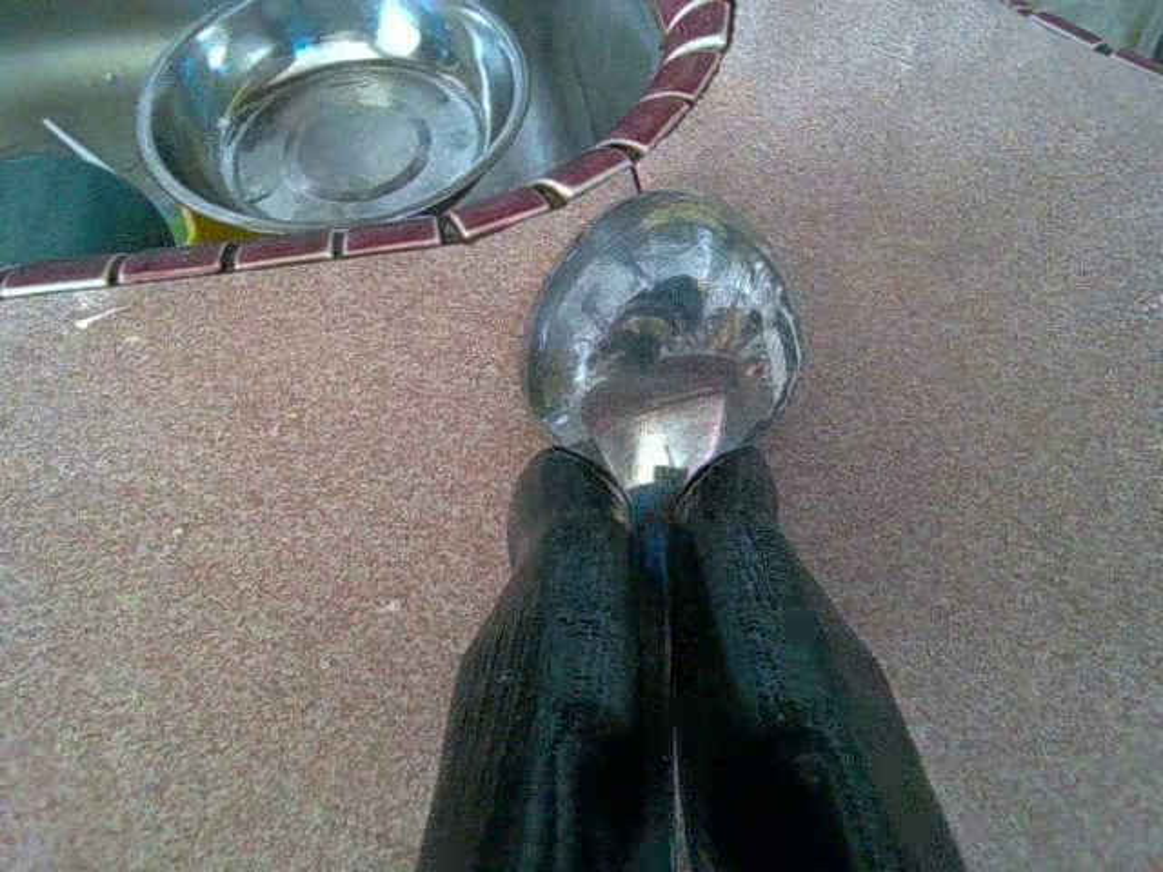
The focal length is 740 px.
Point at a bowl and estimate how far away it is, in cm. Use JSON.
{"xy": [293, 113], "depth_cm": 29.0}
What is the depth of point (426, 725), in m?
0.09
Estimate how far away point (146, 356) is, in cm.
12.0
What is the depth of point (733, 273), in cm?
11.0
